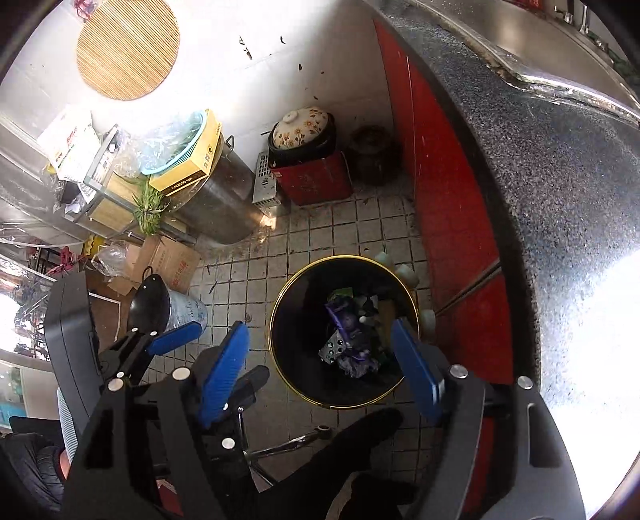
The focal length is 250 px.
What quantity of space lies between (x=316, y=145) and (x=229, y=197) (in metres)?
0.406

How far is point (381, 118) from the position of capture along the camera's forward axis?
0.867 m

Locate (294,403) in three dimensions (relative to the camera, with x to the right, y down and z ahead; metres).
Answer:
(-0.104, 0.532, 0.811)

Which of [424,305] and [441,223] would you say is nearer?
[441,223]

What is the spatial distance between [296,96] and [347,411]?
1175mm

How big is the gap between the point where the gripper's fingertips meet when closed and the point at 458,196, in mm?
263

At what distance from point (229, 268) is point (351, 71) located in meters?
0.980

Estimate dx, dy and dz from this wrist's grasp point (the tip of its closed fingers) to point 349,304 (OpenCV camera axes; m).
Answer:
(0.057, 0.054, 0.387)

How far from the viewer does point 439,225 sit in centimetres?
44.6

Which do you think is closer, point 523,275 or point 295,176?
point 523,275

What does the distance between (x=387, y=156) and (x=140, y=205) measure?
3.216 feet

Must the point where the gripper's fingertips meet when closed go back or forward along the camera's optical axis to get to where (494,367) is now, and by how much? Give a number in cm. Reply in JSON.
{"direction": "forward", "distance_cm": 5.7}

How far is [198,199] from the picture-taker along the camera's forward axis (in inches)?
31.73

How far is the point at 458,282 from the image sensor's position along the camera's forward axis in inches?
13.60

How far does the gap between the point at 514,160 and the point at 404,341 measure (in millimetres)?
112

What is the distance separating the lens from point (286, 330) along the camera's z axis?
42.9 cm

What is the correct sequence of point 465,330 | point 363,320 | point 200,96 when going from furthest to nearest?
point 200,96 > point 363,320 > point 465,330

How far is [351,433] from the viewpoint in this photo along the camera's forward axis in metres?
0.629

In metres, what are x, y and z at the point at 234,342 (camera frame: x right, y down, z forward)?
(-0.039, 0.036, 0.100)

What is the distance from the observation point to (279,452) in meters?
0.671

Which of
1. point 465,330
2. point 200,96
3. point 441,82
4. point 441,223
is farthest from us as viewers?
point 200,96

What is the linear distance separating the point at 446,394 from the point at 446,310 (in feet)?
1.489

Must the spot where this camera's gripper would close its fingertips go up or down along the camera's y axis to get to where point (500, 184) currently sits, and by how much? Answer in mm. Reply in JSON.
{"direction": "up", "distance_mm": 76}

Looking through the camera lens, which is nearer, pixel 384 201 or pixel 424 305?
pixel 424 305

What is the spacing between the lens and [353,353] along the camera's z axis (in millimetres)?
499

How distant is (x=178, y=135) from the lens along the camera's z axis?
2.017ft

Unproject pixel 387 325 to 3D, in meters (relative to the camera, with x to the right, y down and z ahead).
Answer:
(0.140, 0.135, 0.502)
